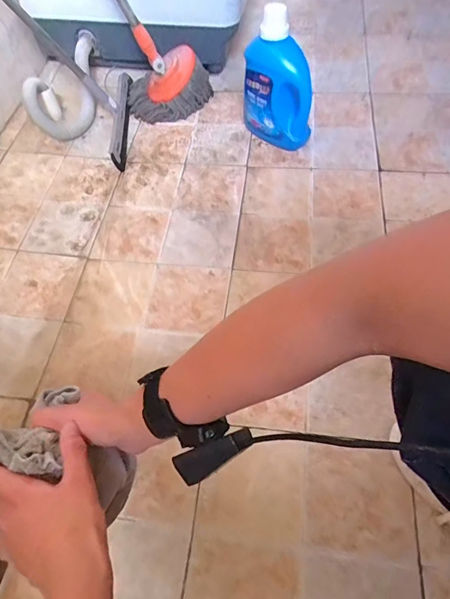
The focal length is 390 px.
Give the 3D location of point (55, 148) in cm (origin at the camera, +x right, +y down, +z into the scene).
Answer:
(-42.4, -37.9, 98.3)

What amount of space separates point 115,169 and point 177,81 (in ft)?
0.936

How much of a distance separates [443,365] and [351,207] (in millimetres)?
679

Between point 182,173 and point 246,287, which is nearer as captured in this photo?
point 246,287

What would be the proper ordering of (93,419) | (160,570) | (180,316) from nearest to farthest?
1. (93,419)
2. (160,570)
3. (180,316)

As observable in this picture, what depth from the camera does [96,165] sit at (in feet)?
3.082

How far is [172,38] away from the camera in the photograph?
1033mm

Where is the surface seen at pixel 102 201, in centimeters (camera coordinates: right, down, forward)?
(-27.4, -22.1, 88.2)

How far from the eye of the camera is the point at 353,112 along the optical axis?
0.979 metres

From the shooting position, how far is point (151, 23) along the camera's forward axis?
1.016 m

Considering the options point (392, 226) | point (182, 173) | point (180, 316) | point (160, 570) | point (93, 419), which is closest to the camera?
point (93, 419)

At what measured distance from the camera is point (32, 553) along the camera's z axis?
1.012 feet

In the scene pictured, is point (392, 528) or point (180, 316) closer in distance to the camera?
point (392, 528)

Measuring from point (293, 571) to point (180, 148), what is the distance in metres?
0.874

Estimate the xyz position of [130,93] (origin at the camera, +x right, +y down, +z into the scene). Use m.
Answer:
(-0.251, -0.549, 1.044)

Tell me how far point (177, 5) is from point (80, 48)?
269mm

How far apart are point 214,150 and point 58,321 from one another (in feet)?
1.793

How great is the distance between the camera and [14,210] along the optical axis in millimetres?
864

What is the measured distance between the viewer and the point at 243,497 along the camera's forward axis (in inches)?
21.92

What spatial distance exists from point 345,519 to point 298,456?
101 mm

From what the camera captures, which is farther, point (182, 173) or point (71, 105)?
point (71, 105)

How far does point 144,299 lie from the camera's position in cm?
74.5

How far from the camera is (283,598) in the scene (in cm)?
49.3
